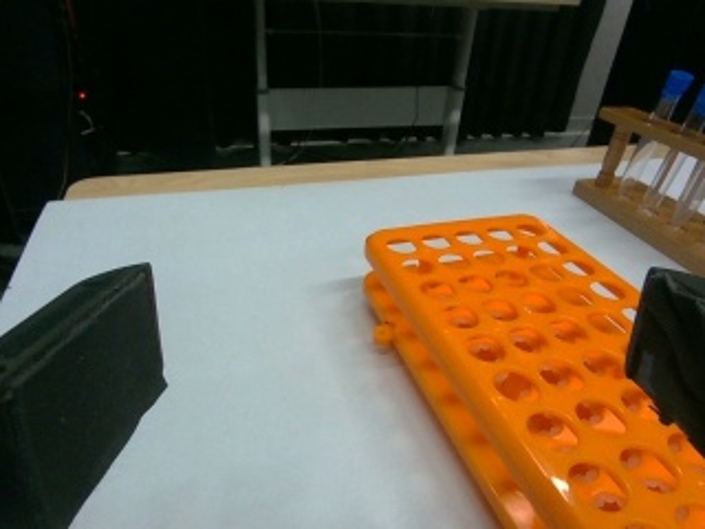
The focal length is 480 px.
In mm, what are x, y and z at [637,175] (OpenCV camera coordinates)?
(259, -81, 435)

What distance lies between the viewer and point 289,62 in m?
1.900

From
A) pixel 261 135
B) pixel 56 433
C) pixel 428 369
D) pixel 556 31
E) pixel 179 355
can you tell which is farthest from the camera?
pixel 556 31

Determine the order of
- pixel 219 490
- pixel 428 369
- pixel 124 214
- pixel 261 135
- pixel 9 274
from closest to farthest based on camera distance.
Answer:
1. pixel 219 490
2. pixel 428 369
3. pixel 124 214
4. pixel 9 274
5. pixel 261 135

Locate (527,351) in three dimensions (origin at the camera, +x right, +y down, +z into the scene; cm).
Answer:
(8.1, 4.0, 22.2)

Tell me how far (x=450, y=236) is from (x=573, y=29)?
2.623 meters

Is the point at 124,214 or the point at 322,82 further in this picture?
the point at 322,82

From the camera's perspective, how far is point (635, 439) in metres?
0.172

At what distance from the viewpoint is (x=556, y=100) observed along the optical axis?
2585 mm

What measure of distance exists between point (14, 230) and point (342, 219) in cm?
127.3

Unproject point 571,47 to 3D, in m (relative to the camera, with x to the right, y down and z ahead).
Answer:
(1.120, -1.109, 2.442)

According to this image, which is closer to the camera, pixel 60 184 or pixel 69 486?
pixel 69 486

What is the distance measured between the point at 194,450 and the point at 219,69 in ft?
6.755

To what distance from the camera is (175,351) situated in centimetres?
26.3

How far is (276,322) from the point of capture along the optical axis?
0.951 feet

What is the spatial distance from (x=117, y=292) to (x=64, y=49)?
144.1 cm

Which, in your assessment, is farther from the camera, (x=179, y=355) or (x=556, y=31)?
(x=556, y=31)

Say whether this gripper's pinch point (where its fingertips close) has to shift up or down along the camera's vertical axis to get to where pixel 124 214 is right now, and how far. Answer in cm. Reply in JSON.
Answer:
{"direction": "up", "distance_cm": 4.8}

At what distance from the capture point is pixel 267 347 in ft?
0.890

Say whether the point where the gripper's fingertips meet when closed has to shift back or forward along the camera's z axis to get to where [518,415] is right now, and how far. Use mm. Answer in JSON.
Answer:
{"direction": "forward", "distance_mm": 64}

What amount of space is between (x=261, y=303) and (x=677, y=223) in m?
0.344

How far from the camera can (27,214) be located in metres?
1.305

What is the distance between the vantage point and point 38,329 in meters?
0.064

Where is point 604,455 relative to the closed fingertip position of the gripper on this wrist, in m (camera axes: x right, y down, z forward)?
(0.079, 0.059, 0.053)

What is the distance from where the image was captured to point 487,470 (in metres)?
0.188

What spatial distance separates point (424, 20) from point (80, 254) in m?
2.028

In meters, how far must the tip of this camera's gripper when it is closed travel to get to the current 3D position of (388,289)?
0.143
